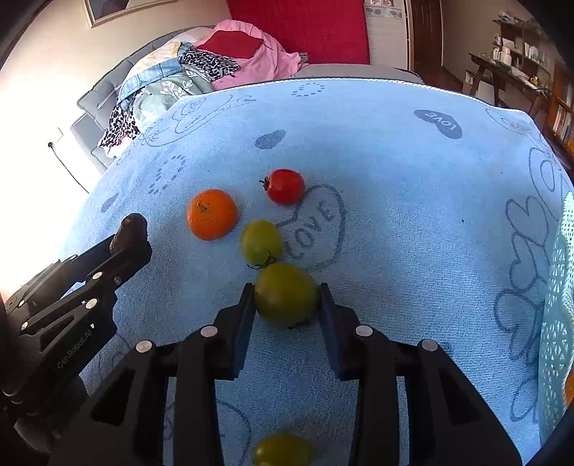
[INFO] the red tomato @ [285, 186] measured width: 3.0 centimetres
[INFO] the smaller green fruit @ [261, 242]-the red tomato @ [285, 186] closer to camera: the smaller green fruit
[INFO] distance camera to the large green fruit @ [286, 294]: 10.6 centimetres
